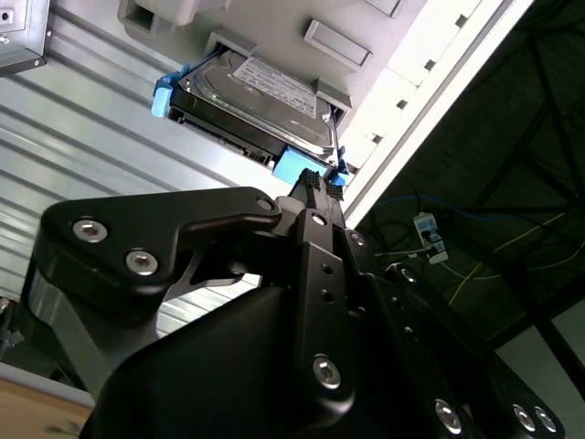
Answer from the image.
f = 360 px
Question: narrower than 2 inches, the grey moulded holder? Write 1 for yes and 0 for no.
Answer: 1

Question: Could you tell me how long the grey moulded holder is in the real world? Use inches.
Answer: About 2.2 inches

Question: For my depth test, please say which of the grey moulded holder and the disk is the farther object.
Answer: The grey moulded holder

